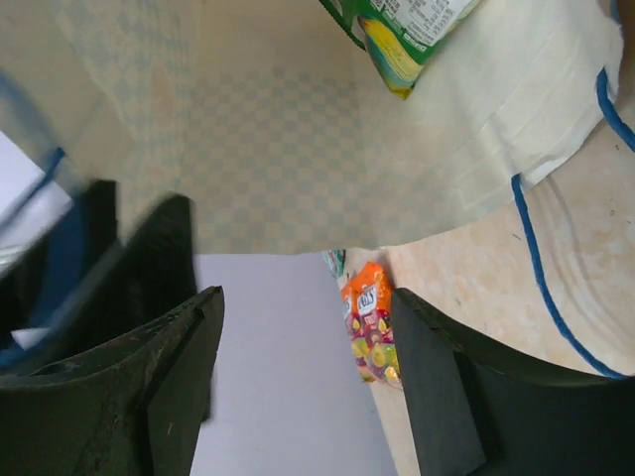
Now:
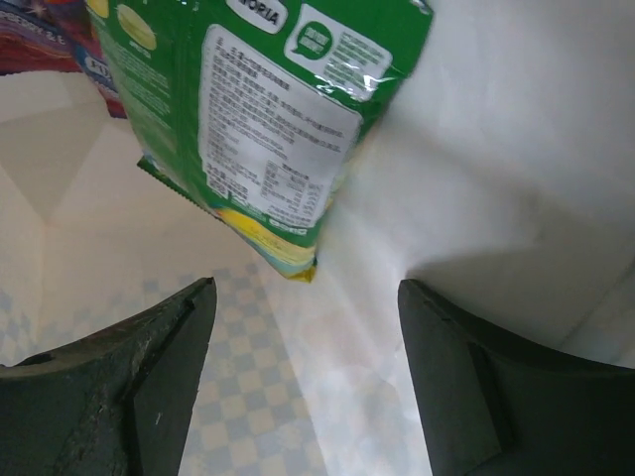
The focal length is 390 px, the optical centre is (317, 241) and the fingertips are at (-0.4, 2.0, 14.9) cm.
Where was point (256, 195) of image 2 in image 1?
[404, 11]
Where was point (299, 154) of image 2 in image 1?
out of view
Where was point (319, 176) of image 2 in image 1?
[456, 3]
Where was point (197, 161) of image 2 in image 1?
out of view
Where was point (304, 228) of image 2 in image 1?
[425, 45]
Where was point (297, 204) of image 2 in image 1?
[430, 24]
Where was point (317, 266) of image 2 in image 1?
[413, 88]
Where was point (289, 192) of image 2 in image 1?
[430, 13]
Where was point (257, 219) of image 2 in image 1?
[395, 32]
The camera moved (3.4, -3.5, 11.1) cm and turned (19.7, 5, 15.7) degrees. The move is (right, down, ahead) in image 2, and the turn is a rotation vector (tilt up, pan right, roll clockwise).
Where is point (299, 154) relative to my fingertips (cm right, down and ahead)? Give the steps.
In image 1: out of view, so can't triangulate
Estimated depth ≈ 13.3 cm
Right of the camera = (x - centre x) × depth / focal length = (299 - 317) × 13.3 / 390 = -0.6 cm
Down from the camera = (y - centre y) × depth / focal length = (154 - 241) × 13.3 / 390 = -3.0 cm
From the fingertips = (right, down, depth) - fingertips = (-0.6, -3.0, 13.3) - (-0.4, 2.0, 14.9) = (-0.2, -5.0, -1.6) cm
Would closing now pinch that exact spot? no
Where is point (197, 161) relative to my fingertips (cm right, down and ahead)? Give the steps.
In image 1: out of view, so can't triangulate
Estimated depth ≈ 16.9 cm
Right of the camera = (x - centre x) × depth / focal length = (197 - 317) × 16.9 / 390 = -5.2 cm
Down from the camera = (y - centre y) × depth / focal length = (161 - 241) × 16.9 / 390 = -3.5 cm
From the fingertips = (right, down, depth) - fingertips = (-5.2, -3.5, 16.9) - (-0.4, 2.0, 14.9) = (-4.8, -5.5, 2.0) cm
Would closing now pinch that exact spot? no
